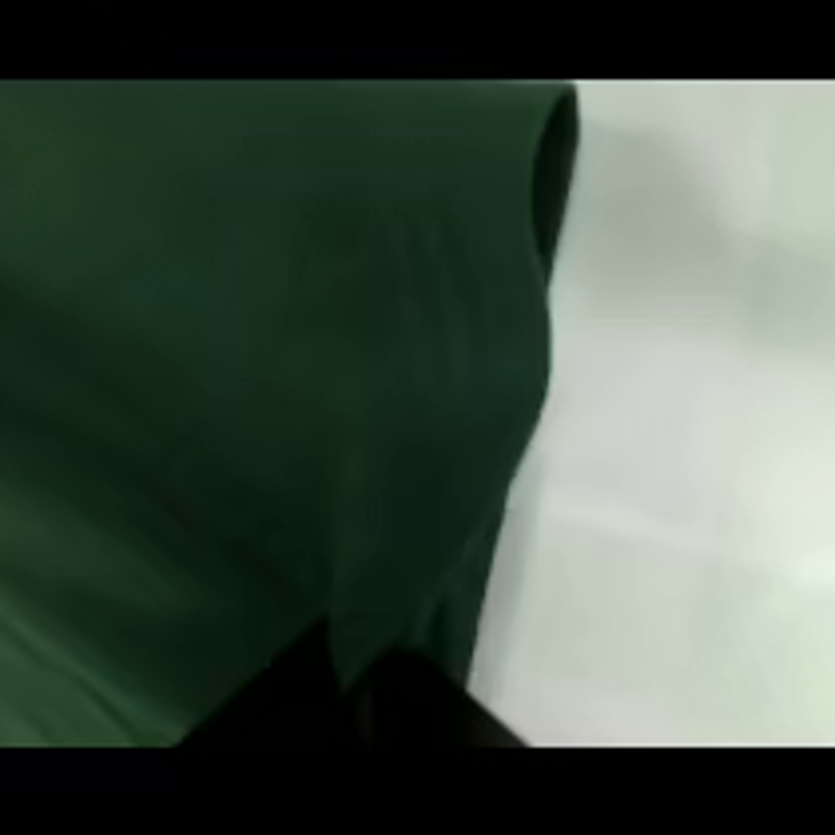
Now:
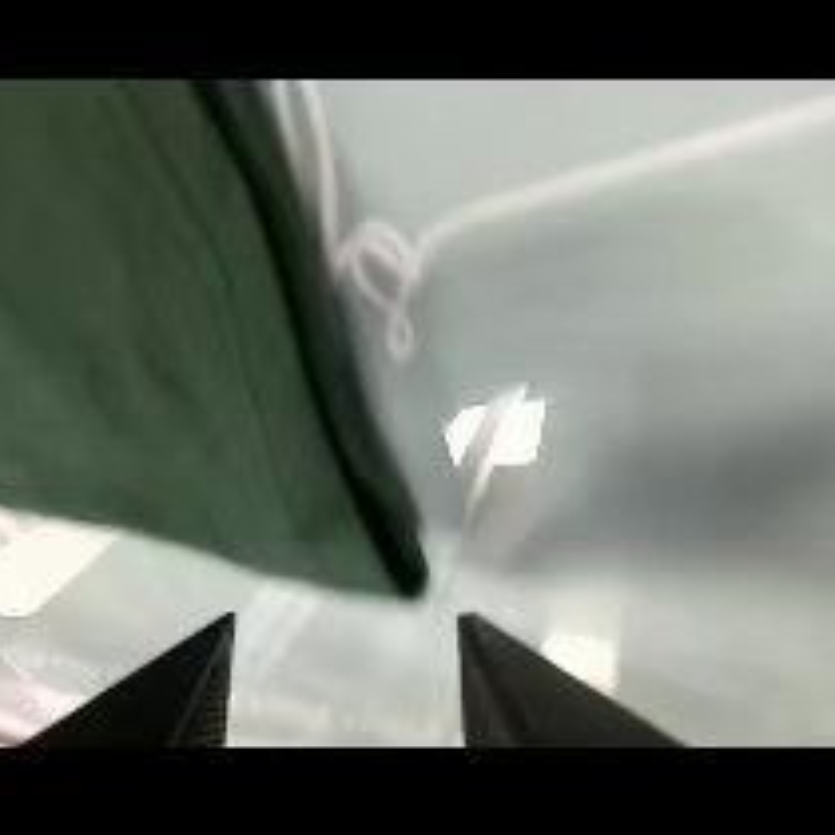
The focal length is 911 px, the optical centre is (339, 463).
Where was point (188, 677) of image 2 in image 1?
on the gripper
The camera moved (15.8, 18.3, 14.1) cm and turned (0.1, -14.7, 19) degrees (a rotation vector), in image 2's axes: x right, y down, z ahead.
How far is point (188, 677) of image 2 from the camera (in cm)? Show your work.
Same point in image 1: it moves with the camera, so can't triangulate
Depth by eye ≈ 15.7 cm
